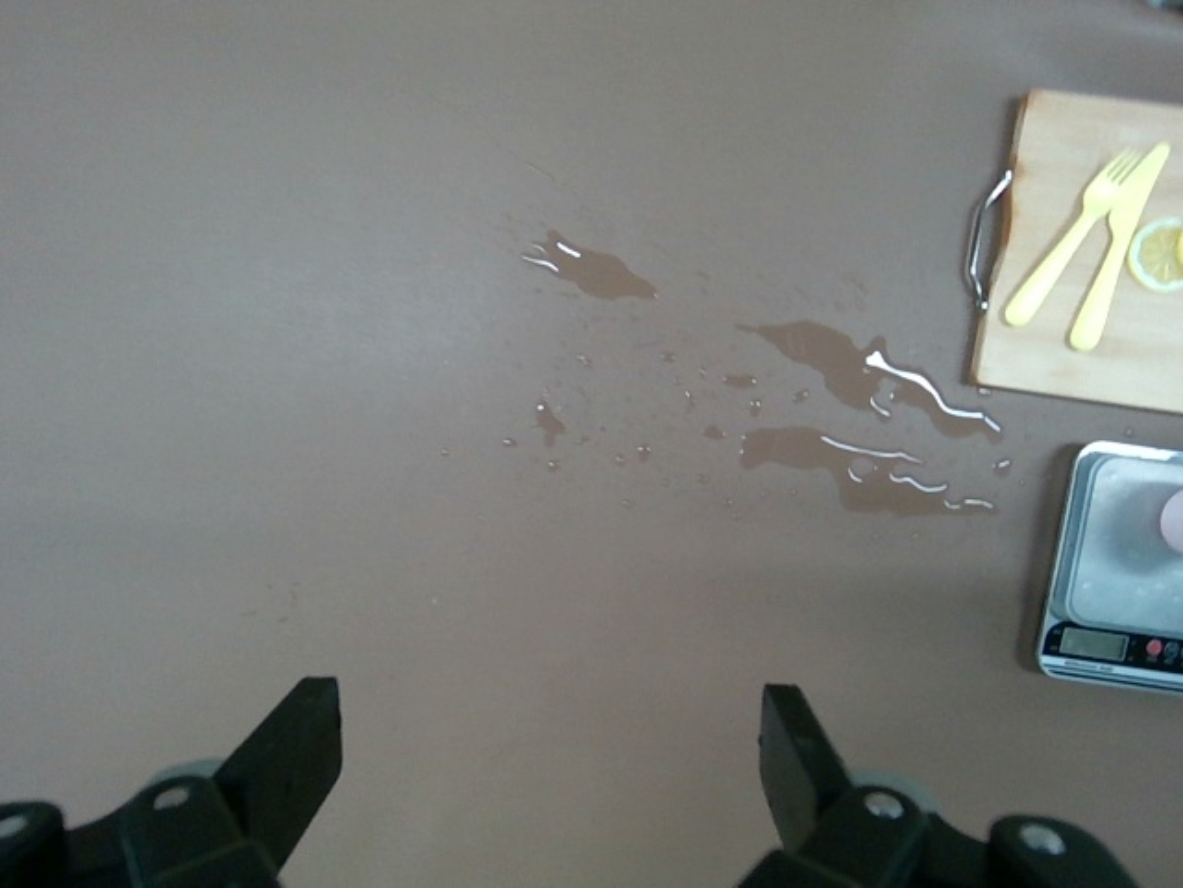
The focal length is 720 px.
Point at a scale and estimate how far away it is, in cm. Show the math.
Pixel: (1115, 596)
Opposite edges: (1108, 684), (1137, 447)
Size in pixels = √((1137 - 1108)² + (684 - 447)²) = 239 px
Real size ≈ 20.3 cm
Depth = focal length × real size / size in pixels = 720 × 20.3 / 239 = 61.2 cm
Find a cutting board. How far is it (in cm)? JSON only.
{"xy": [1069, 134], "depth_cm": 57.5}
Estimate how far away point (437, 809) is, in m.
0.653
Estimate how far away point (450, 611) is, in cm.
63.6
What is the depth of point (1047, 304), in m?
0.582
